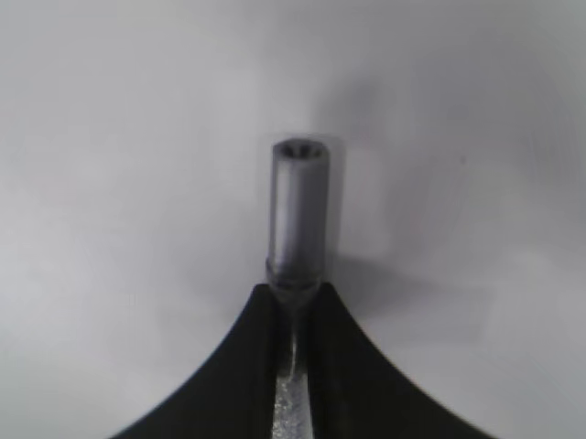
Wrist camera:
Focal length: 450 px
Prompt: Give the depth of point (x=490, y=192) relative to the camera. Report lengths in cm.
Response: 10.1

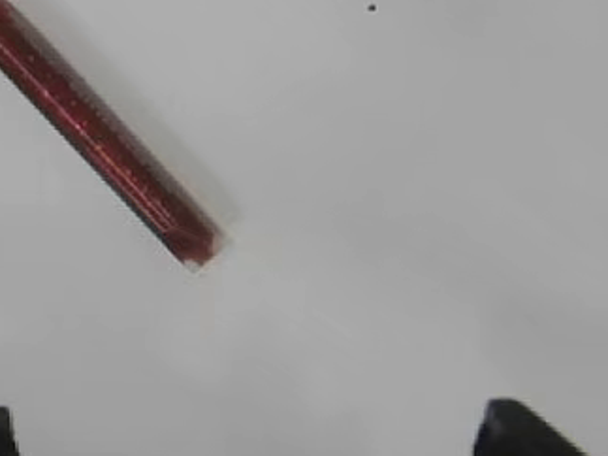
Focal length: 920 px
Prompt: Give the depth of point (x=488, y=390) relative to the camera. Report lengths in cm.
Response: 29.5

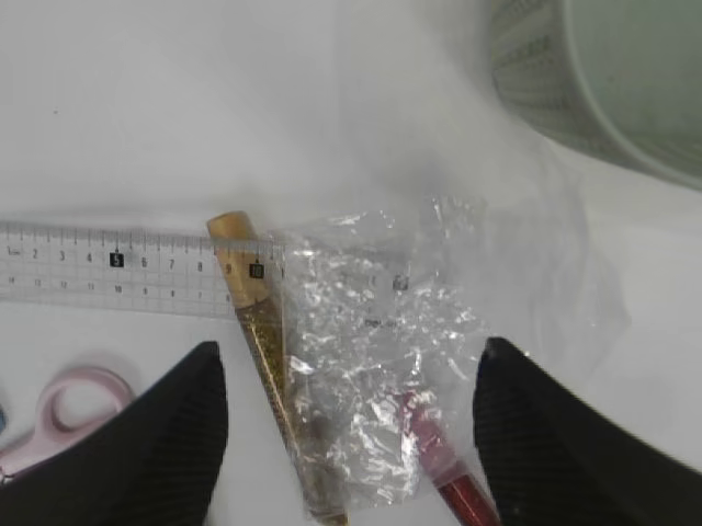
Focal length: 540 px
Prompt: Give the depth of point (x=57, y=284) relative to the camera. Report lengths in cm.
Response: 19.9

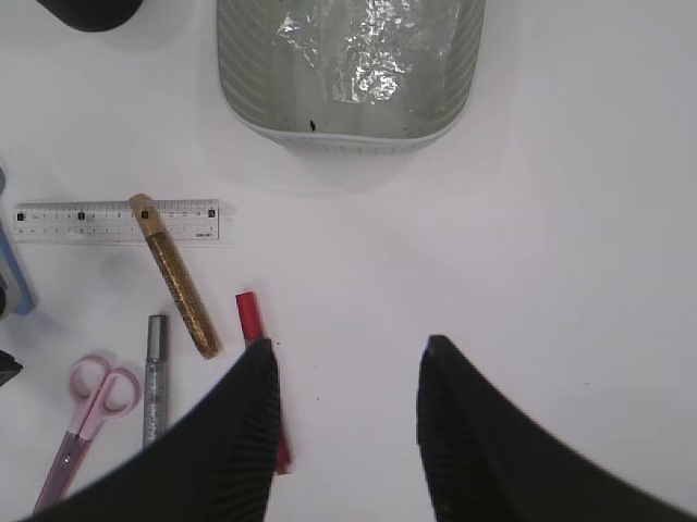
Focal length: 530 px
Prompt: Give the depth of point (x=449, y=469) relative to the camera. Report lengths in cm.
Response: 9.2

